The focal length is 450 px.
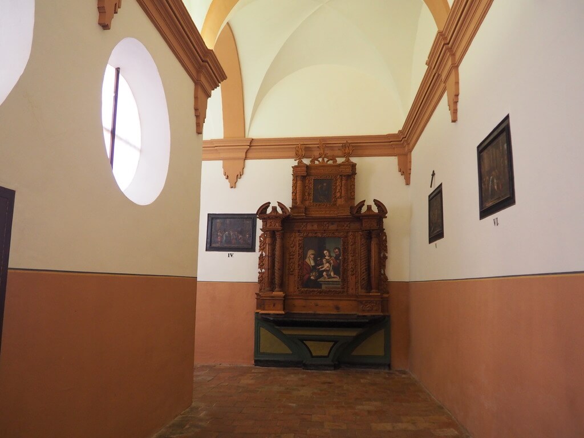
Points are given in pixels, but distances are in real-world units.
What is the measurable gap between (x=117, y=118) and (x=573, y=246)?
159 inches

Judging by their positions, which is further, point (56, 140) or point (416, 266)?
point (416, 266)

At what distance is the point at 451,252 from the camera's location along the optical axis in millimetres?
5082

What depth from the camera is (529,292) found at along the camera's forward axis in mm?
3102

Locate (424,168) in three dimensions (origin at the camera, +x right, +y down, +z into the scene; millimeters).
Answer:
(2007, -767, 6898)

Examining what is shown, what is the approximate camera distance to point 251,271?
27.3ft

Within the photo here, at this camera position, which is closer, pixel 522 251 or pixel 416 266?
pixel 522 251

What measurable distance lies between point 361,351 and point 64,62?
6.58 metres

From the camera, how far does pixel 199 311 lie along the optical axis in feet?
27.2

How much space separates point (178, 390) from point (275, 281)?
329cm

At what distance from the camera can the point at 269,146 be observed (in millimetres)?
8664

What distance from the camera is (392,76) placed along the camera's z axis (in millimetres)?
8336

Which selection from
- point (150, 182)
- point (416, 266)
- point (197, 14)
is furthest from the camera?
point (416, 266)

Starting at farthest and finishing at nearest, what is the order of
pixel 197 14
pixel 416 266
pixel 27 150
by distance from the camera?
pixel 416 266 > pixel 197 14 > pixel 27 150

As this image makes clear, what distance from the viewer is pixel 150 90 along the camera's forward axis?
4.55 m

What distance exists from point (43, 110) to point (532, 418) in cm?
366

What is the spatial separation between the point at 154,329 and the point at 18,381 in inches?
69.8

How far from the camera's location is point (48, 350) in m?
2.74

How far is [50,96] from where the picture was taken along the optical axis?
9.05 feet

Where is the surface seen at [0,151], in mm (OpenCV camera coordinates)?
(-1503, -349, 2342)

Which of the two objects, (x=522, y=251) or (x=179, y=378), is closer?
(x=522, y=251)

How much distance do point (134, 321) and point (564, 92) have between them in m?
3.54

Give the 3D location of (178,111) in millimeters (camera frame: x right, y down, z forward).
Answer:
(-1235, -1167, 4926)
